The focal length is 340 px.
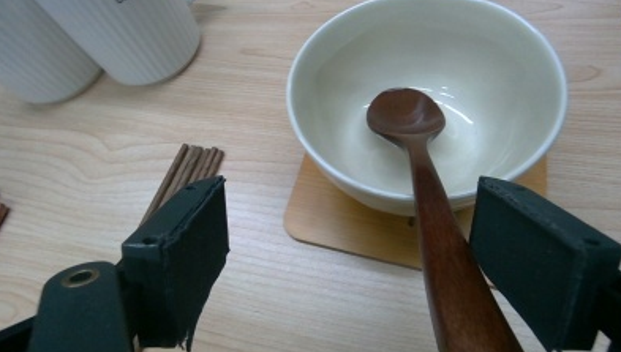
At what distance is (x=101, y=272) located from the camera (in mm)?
64

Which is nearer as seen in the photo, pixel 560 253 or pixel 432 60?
pixel 560 253

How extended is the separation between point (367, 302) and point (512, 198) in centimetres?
11.8

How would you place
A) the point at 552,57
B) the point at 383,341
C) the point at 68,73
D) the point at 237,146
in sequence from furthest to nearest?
the point at 68,73 → the point at 237,146 → the point at 383,341 → the point at 552,57

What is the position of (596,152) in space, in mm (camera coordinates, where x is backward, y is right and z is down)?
(-192, 165, -14)

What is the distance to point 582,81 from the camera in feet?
0.70

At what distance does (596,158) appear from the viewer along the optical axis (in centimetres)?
19.0

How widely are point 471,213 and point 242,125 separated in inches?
6.33

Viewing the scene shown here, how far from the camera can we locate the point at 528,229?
0.07m

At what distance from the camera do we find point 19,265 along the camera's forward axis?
0.742 ft

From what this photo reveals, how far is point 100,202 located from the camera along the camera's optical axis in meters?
0.24

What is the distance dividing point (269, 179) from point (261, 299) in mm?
74

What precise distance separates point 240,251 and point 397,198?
118mm

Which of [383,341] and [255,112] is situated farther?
[255,112]

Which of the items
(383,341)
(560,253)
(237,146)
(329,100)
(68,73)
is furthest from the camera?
(68,73)

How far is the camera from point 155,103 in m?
0.27

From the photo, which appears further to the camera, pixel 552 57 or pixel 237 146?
pixel 237 146

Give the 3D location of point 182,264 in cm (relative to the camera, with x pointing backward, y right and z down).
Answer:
(-7.1, -2.6, 1.8)

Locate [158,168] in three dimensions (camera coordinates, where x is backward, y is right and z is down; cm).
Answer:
(-24.3, -10.7, -0.6)

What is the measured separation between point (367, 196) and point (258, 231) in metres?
0.09

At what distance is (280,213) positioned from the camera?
210 mm

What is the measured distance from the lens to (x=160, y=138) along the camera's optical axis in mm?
255

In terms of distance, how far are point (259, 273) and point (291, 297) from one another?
2.3 cm
